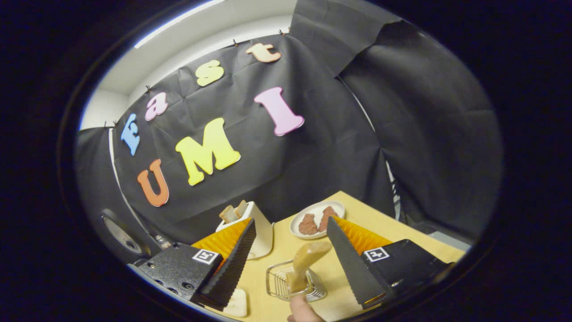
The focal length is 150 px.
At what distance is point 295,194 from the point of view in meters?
0.705

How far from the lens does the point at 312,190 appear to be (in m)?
0.706

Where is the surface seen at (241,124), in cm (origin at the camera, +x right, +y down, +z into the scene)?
(-24.9, -23.5, 70.8)

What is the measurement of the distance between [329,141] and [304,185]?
0.285 m

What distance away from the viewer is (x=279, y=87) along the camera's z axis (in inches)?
27.47

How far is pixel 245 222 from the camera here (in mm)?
131

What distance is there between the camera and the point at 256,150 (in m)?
0.698

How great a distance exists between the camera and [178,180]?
64.5cm

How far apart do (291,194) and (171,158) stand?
746mm

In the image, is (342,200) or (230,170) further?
(230,170)

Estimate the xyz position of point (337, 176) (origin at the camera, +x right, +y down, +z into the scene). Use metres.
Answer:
(0.255, 0.073, 0.705)

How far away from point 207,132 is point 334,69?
0.867 meters

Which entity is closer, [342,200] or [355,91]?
[342,200]

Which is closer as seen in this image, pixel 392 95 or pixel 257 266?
pixel 257 266

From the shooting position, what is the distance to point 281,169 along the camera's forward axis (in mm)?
698

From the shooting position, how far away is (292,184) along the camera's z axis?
2.308ft

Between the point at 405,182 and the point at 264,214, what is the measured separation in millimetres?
829

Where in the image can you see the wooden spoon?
(306, 264)
